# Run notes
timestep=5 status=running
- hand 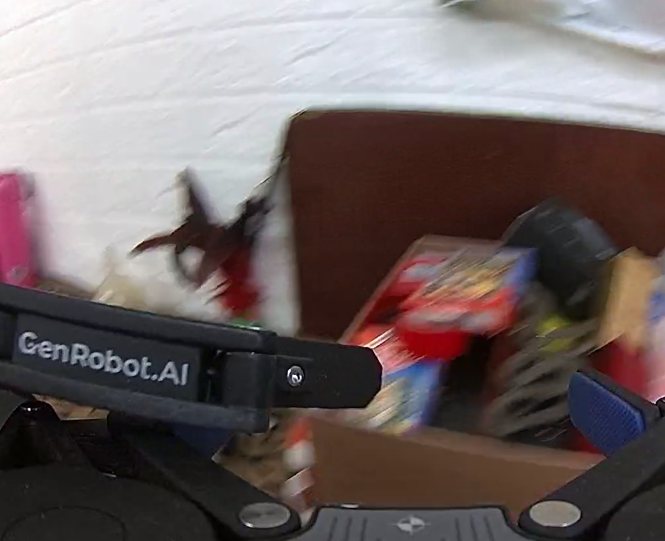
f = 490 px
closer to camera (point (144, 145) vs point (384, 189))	Point (384, 189)
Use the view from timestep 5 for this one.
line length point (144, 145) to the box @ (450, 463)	53 cm
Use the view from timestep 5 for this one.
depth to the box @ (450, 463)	23 cm
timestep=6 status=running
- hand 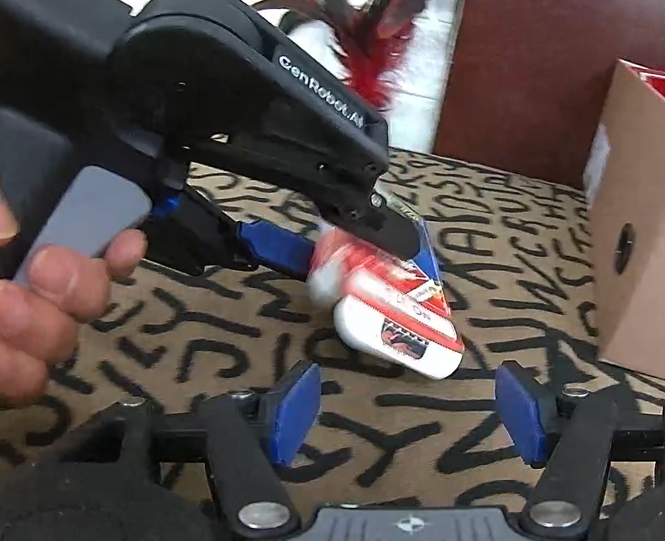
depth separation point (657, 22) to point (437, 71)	12 cm
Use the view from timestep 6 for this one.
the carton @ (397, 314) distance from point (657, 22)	37 cm
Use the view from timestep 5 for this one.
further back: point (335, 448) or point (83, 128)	Point (83, 128)
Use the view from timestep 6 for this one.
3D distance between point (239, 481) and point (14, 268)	10 cm
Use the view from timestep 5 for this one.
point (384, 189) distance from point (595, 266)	22 cm
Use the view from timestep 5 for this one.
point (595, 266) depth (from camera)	32 cm
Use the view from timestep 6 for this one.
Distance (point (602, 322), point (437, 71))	31 cm
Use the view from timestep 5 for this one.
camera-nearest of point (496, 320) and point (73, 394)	Point (73, 394)
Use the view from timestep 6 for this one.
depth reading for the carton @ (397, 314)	19 cm
